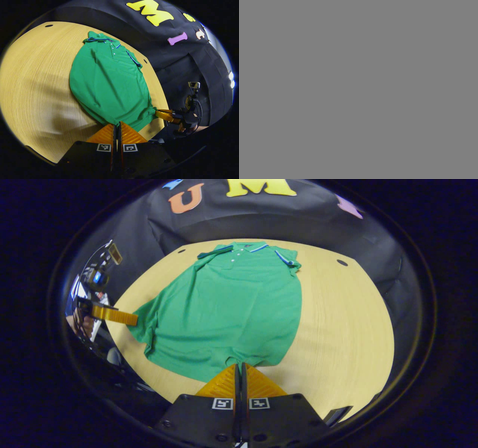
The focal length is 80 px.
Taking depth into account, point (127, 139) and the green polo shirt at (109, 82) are 17.1 cm apart.
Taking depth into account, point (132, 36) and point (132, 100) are 59.2 cm apart.
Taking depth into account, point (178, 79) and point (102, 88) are 110.3 cm apart.
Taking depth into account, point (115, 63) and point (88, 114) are 22.0 cm apart.
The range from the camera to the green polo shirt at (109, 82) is 21.9 cm.
